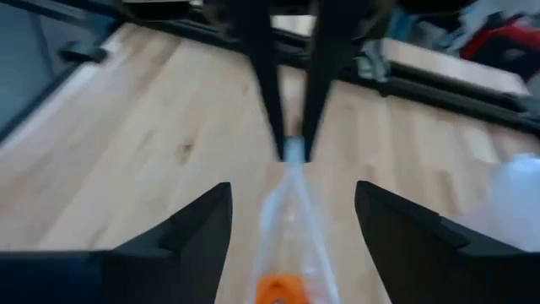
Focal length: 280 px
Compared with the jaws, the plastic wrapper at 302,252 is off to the right.
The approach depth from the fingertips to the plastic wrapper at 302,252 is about 131 millimeters.
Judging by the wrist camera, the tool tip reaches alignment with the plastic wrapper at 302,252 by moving down.
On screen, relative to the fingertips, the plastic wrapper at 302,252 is lower.
